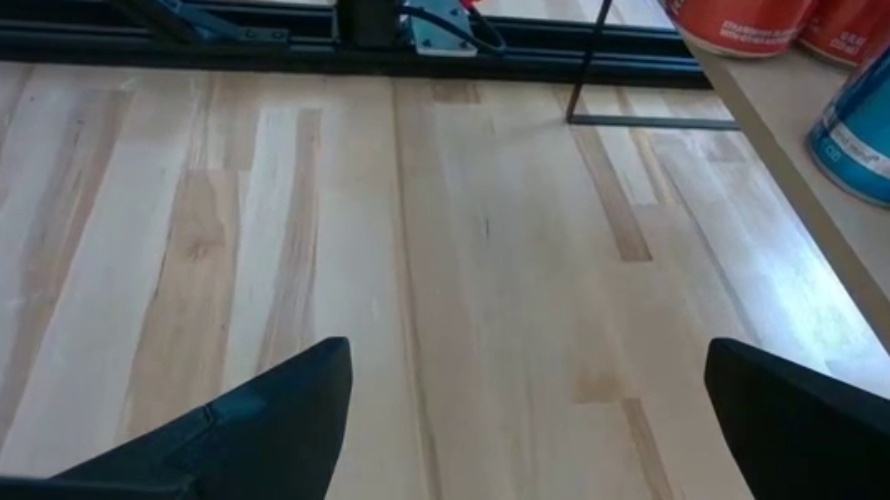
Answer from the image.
> Give the sideways, vertical and forward/back distances from the fingertips to the red can at x=867, y=5. Roughly is fine.
right by 0.16 metres, up by 0.08 metres and forward by 0.17 metres
